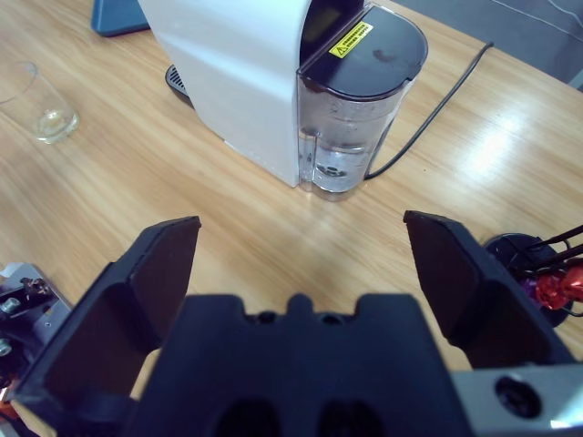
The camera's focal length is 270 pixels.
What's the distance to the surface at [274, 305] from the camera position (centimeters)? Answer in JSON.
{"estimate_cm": 30.2}
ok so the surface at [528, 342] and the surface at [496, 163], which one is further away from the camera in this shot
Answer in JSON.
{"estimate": "surface at [496, 163]"}
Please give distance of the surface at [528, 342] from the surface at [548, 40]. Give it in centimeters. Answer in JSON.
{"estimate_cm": 238.6}
